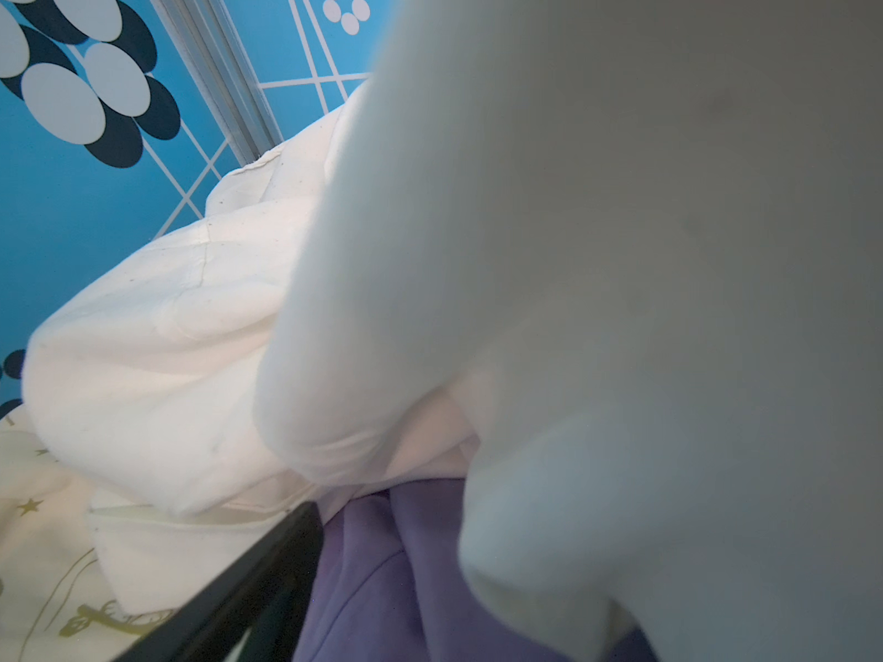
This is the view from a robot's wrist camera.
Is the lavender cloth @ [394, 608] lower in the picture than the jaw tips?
yes
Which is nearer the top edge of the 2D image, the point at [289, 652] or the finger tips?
the finger tips
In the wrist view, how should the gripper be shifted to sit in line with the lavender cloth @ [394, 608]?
left: 3.1 centimetres / down: 4.2 centimetres
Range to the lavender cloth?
11.6 centimetres
